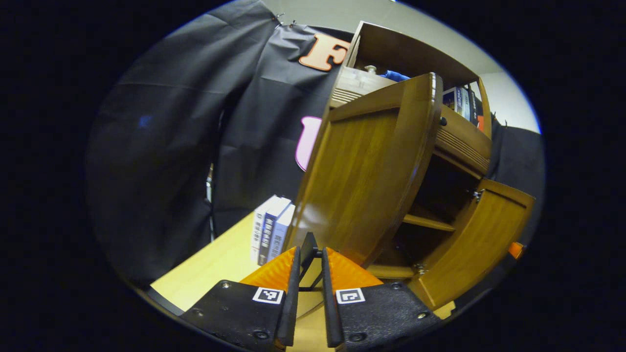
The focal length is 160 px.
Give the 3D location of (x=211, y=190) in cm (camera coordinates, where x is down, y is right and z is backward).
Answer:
(6.8, -47.1, -61.1)

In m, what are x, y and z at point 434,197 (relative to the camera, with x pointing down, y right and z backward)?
(0.100, 0.535, -0.539)

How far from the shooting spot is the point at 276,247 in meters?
0.428

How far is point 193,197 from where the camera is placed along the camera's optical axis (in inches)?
20.93

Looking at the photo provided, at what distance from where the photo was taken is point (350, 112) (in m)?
0.213

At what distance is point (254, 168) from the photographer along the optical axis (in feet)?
2.276

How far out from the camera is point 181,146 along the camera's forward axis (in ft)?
1.184

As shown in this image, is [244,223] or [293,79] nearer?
[293,79]

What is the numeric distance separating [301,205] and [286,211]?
0.105 meters

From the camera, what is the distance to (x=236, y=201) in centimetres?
70.2

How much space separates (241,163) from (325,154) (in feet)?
1.536

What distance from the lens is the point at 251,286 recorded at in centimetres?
6.2

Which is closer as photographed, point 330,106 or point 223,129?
point 330,106

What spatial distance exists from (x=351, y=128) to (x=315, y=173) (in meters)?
0.156

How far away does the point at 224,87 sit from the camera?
0.399m

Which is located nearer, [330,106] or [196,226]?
[330,106]

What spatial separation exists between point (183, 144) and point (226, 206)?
418 millimetres
